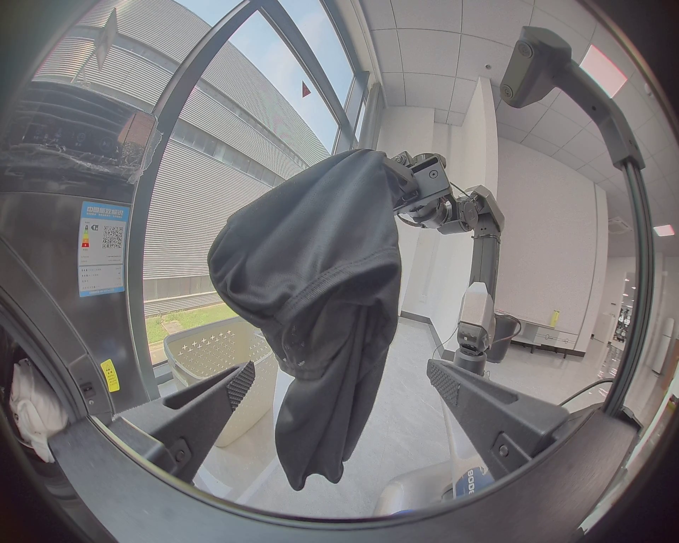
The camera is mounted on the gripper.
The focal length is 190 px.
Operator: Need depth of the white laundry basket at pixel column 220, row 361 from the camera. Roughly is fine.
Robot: From where the picture was taken, the white laundry basket at pixel column 220, row 361 is about 63cm away.
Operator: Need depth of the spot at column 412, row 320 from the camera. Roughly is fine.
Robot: From where the picture was taken, the spot at column 412, row 320 is about 213cm away.
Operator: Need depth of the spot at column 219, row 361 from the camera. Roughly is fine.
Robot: From where the picture was taken, the spot at column 219, row 361 is about 62cm away.
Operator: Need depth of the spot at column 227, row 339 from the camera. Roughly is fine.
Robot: From where the picture was taken, the spot at column 227, row 339 is about 65cm away.
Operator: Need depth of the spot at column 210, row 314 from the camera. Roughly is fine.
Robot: From where the picture was taken, the spot at column 210, row 314 is about 81cm away.
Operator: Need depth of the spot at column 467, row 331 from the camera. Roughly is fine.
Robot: From where the picture was taken, the spot at column 467, row 331 is about 37cm away.
